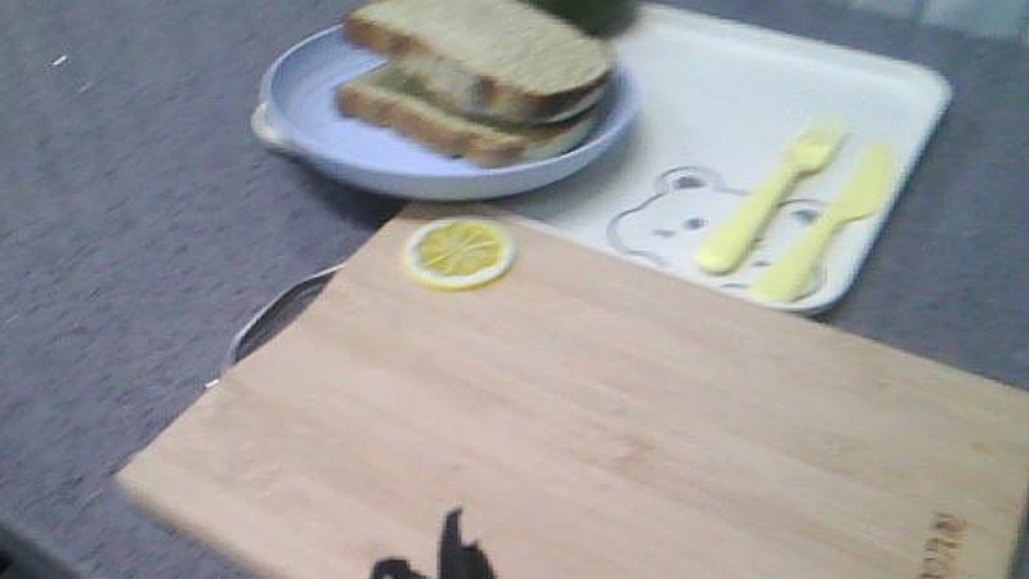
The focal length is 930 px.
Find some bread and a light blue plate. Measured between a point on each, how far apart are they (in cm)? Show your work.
Bread: at (486, 52), depth ≈ 53.8 cm
Light blue plate: at (297, 118), depth ≈ 58.0 cm
Offset in the image plane ≈ 11.7 cm
Depth offset = 58.0 − 53.8 = 4.2 cm
Straight-line distance = √(offset in the image plane² + depth offset²) = √(11.7² + 4.2²) = 12.4 cm
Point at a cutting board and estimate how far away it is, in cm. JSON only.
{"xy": [745, 511], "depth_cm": 37.3}
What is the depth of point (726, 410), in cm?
41.1
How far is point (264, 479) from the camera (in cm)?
39.8
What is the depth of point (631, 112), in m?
0.54
